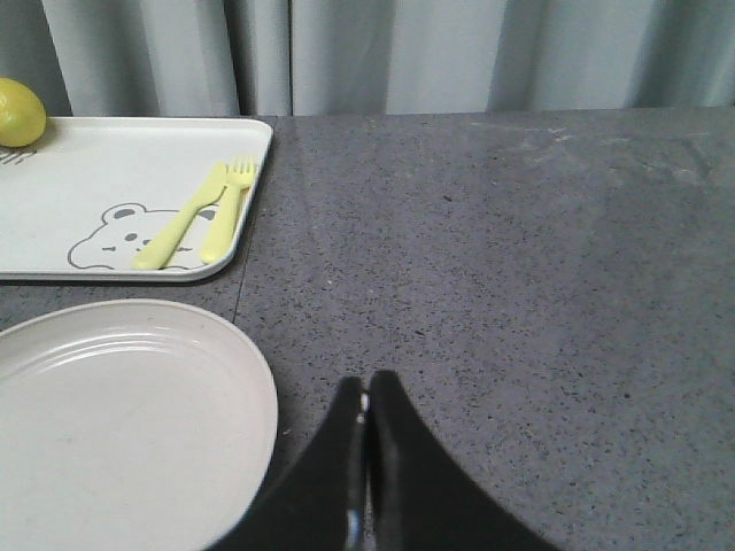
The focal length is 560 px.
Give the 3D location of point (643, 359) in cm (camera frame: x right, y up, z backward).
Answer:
(17.3, -6.0, -35.2)

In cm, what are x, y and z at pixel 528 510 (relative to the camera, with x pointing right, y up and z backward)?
(8.0, -12.0, -27.5)

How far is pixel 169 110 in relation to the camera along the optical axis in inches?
26.17

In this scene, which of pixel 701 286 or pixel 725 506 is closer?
pixel 725 506

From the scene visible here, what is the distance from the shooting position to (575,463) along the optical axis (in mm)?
295

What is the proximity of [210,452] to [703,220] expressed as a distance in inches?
16.80

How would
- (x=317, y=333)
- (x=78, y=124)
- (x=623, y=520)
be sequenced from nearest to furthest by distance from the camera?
(x=623, y=520), (x=317, y=333), (x=78, y=124)

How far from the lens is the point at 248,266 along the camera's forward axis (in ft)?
1.398

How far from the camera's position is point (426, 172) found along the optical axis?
0.544 metres

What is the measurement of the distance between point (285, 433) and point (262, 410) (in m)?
0.021

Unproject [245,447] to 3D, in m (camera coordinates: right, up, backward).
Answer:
(-0.061, -0.096, -0.294)

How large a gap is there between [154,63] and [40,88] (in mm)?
142

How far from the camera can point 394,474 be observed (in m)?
0.077

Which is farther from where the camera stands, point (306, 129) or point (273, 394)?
point (306, 129)

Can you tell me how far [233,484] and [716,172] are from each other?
515 millimetres

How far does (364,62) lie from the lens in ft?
2.122

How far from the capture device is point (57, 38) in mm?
599

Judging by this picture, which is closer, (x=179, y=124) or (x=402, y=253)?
(x=402, y=253)

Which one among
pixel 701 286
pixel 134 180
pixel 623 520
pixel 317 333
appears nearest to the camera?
pixel 623 520

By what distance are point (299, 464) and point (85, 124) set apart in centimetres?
62.3

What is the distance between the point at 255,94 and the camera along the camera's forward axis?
65.2cm

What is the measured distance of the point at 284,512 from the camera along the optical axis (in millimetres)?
68

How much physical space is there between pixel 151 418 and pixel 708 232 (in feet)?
1.435
